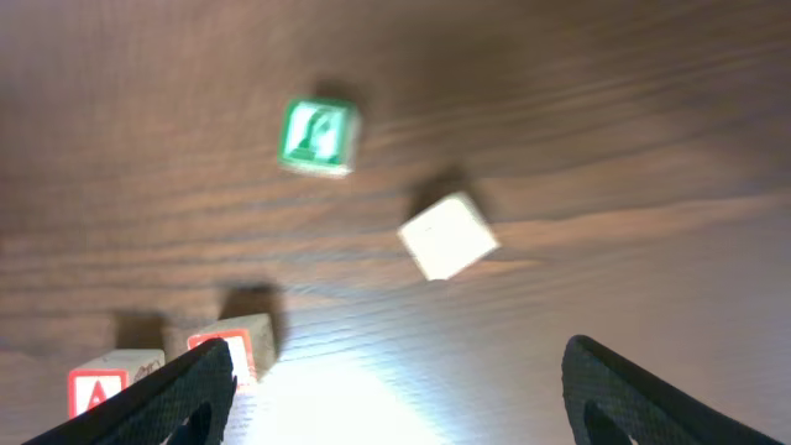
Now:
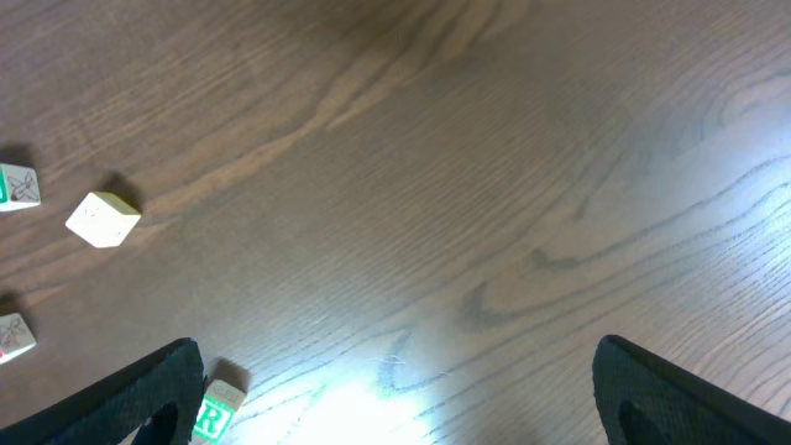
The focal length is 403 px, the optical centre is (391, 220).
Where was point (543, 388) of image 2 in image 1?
out of view
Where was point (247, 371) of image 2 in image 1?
out of view
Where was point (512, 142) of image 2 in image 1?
out of view
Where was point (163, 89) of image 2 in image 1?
[575, 66]
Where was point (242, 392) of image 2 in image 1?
out of view
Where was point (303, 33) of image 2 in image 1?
out of view
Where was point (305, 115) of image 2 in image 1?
[774, 175]
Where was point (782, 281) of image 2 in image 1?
out of view
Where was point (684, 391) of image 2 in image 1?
on the gripper
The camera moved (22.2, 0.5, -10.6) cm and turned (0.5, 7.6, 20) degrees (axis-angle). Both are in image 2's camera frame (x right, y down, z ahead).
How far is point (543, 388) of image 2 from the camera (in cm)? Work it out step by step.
Same point in image 1: out of view, so can't triangulate
Depth: about 35.2 cm
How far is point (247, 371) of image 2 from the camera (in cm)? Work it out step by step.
Same point in image 1: out of view, so can't triangulate
Depth: about 33.1 cm
